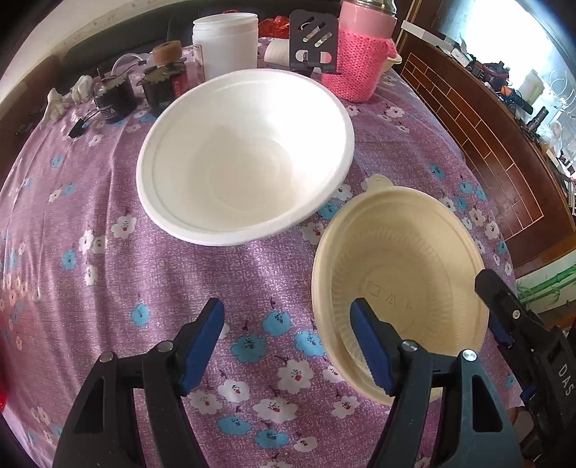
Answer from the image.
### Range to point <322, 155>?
141 mm.

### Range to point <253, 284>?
148 mm.

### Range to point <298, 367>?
131 mm.

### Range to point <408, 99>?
272 mm.

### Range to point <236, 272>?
150 mm.

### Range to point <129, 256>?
143 mm.

